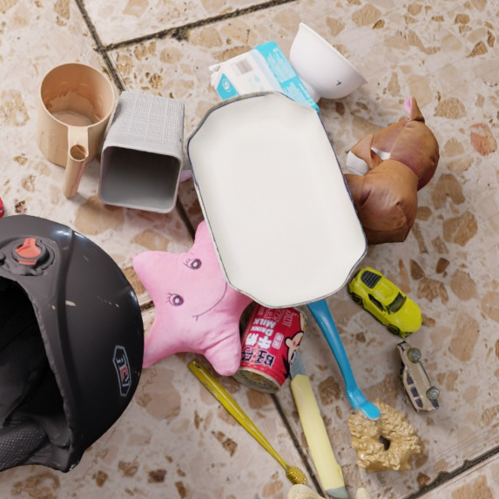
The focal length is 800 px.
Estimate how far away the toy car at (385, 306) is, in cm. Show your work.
Edges: (355, 275), (419, 329)
Actual span ≈ 10.4 cm
Span in pixels = √((419 − 355)² + (329 − 275)²) = 84 px
Distance from the camera = focal length × actual span / span in pixels = 800 × 10.4 / 84 = 99.0 cm
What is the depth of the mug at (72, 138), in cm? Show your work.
Edges: (104, 75), (63, 193)
Actual span ≈ 14.4 cm
Span in pixels = √((104 − 63)² + (193 − 75)²) = 125 px
Distance from the camera = focal length × actual span / span in pixels = 800 × 14.4 / 125 = 92.2 cm
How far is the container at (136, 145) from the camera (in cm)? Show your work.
Edges: (143, 93), (143, 210)
Actual span ≈ 13.7 cm
Span in pixels = 210 − 93 = 117 px
Distance from the camera = focal length × actual span / span in pixels = 800 × 13.7 / 117 = 93.7 cm
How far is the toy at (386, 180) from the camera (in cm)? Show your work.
Edges: (409, 102), (408, 235)
Actual span ≈ 16.8 cm
Span in pixels = √((409 − 408)² + (235 − 102)²) = 133 px
Distance from the camera = focal length × actual span / span in pixels = 800 × 16.8 / 133 = 101.1 cm
